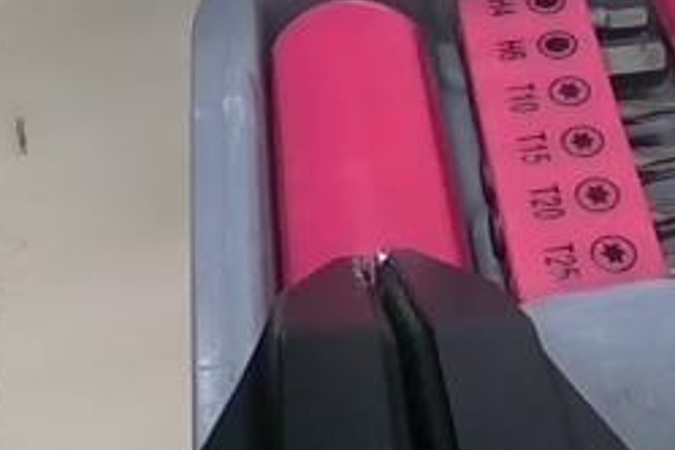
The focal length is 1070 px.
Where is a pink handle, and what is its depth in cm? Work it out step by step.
Pixel: (364, 174)
Endpoints: (275, 147), (439, 128)
Apparent size = √((439 − 275)² + (147 − 128)²) = 165 px
Actual size ≈ 2.0 cm
Distance = focal length × actual size ÷ apparent size = 1070 × 2.0 ÷ 165 = 13.0 cm
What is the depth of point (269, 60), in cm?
13.9
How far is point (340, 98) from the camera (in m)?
0.127
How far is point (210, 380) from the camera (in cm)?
10.6
